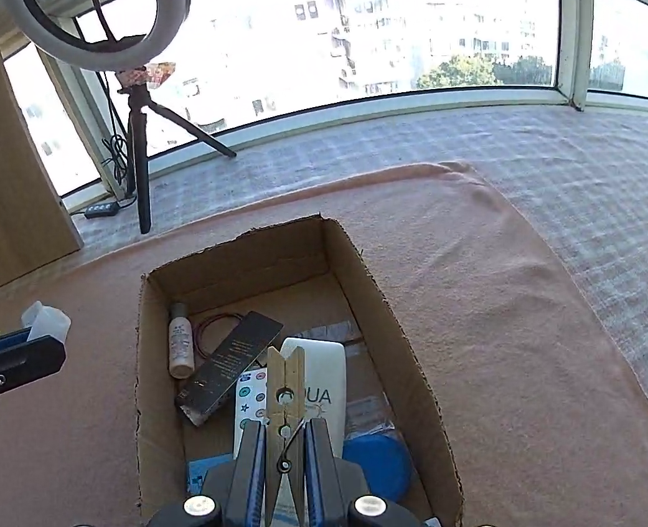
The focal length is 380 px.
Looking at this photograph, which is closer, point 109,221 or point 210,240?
point 210,240

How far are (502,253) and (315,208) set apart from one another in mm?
203

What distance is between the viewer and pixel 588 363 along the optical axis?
0.25 m

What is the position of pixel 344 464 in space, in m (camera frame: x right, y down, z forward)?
(0.006, 0.051, 0.090)

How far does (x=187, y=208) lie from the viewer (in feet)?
1.56

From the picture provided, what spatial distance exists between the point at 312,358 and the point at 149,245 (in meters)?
0.31

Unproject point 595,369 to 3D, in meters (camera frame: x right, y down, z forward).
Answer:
(0.220, 0.071, 0.243)

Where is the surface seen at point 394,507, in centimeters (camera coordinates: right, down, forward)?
(1.7, 5.2, 7.1)

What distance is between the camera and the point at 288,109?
1.947ft

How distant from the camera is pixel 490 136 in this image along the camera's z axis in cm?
52.8

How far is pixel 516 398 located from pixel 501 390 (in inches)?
0.51

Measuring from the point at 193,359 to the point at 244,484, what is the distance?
0.21 m

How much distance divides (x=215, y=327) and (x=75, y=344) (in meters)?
0.17

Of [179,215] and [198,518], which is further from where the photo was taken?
[179,215]

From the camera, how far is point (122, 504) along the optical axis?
0.21 metres

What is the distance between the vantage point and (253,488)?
3.02 inches

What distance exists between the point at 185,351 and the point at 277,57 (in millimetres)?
470

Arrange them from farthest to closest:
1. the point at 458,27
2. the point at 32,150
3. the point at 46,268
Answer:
the point at 458,27 → the point at 46,268 → the point at 32,150

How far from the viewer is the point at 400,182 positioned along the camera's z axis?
44.4cm

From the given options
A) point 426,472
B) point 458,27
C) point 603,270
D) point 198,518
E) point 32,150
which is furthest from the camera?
point 458,27

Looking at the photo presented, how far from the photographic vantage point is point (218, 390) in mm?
244

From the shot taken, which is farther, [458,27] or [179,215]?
[458,27]

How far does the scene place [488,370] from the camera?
0.26m
